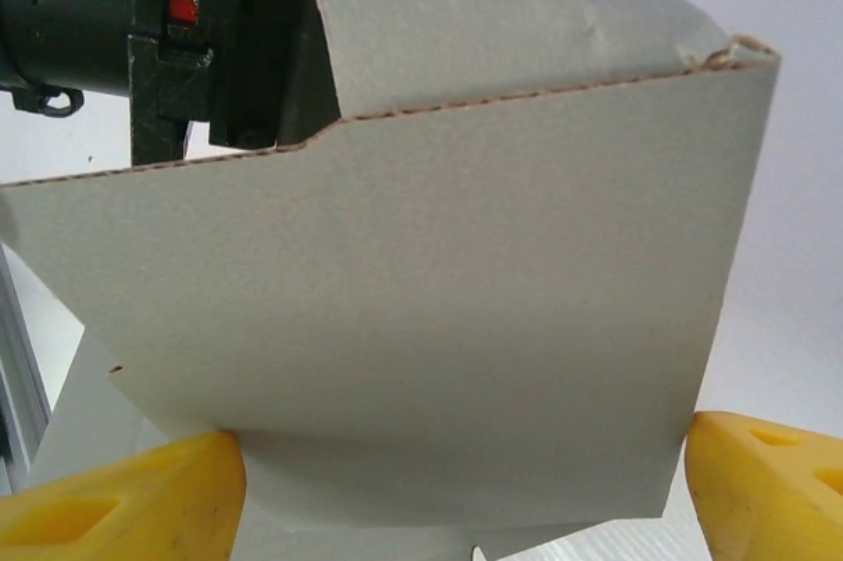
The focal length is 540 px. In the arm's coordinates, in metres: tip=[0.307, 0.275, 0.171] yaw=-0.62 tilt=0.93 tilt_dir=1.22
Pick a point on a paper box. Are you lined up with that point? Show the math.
Paper box: at (417, 324)
Going straight down, the gripper lands at: (452, 445)
Offset right in the picture ≈ 0.005 m (measured parallel to the ground, though from here the point appears left of the landing spot)
Offset up in the picture ≈ 0.014 m
Picture right, in the arm's axes = (cos(yaw), sin(yaw)) = (cos(-0.62), sin(-0.62)) = (0.814, -0.581)
Picture up, in the arm's axes = (-sin(yaw), cos(yaw)) = (0.581, 0.814)
Move = offset right × picture right + offset up × picture up = 0.005 × (0.814, -0.581) + 0.014 × (0.581, 0.814) = (0.012, 0.008) m
Goal = tip + move = (0.307, 0.275) + (0.012, 0.008) = (0.319, 0.283) m
Distance to move = √(0.012² + 0.008²) = 0.014 m
Lined up (within 0.02 m)? 0.014 < 0.02, so yes
